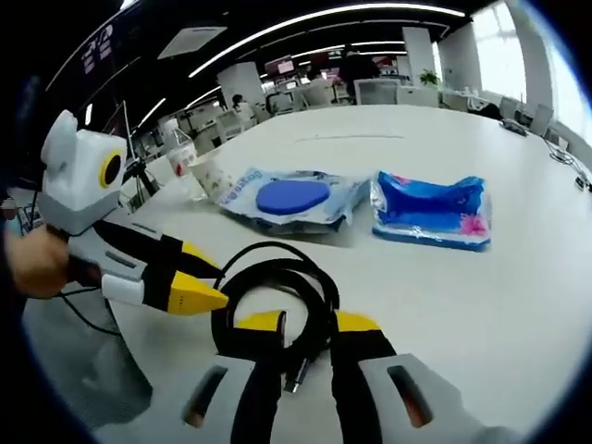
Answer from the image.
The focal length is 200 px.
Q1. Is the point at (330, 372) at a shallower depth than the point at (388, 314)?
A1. Yes

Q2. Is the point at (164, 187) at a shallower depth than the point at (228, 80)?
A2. Yes

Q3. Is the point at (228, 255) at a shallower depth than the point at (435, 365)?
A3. No

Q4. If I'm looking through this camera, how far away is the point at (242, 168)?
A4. 16.8 inches

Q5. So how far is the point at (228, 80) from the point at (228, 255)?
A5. 243.6 inches

